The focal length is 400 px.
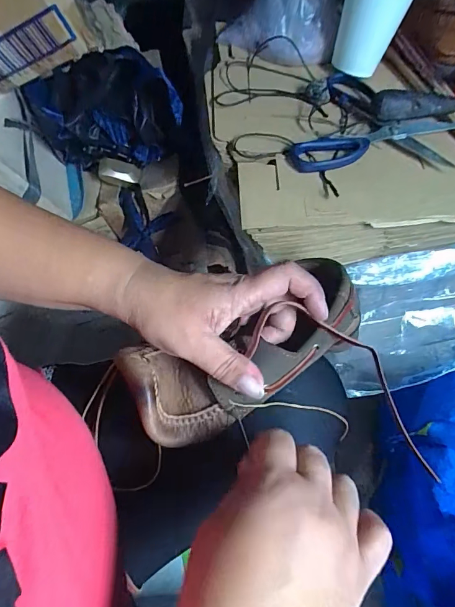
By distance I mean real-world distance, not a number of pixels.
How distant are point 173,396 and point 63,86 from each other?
15.69 inches

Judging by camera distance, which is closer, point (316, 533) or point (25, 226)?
point (316, 533)

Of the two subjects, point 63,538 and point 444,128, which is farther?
point 444,128

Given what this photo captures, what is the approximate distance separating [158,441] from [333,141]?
33.0 cm

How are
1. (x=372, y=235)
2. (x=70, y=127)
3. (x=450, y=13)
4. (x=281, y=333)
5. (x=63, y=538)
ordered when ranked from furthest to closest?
1. (x=70, y=127)
2. (x=450, y=13)
3. (x=372, y=235)
4. (x=281, y=333)
5. (x=63, y=538)

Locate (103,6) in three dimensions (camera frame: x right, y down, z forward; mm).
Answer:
(-194, -466, 637)

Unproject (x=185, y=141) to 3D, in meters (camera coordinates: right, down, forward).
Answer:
(-0.055, -0.215, 0.533)

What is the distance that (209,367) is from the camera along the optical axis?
25.9 cm

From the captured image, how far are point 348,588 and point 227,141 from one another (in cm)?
38.6

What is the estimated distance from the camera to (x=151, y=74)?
18.18 inches

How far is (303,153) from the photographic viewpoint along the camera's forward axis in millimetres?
399

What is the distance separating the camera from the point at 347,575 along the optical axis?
182 mm

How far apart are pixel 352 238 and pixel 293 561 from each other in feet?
0.923

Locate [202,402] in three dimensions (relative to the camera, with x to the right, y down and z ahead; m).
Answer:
(-0.018, 0.070, 0.279)

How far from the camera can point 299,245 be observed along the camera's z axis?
0.377 meters

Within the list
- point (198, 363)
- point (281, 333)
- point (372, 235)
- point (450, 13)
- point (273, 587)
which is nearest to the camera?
point (273, 587)

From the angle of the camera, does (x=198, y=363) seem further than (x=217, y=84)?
No

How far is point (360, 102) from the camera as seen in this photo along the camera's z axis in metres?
0.432

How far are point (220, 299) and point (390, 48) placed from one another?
386 mm

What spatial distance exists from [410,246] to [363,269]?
5.0 cm

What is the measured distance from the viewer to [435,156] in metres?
0.379

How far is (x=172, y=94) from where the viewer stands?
472mm

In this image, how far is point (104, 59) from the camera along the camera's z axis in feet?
1.414
